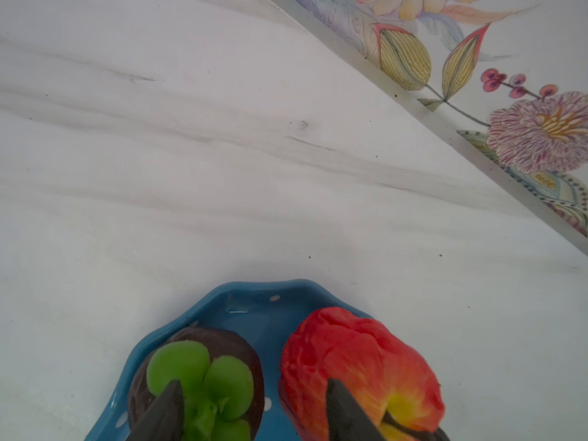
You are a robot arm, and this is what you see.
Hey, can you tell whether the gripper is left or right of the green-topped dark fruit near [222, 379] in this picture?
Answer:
right
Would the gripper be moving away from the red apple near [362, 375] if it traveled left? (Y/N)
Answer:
Y
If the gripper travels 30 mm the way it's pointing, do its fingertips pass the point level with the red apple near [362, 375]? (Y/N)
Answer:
Y
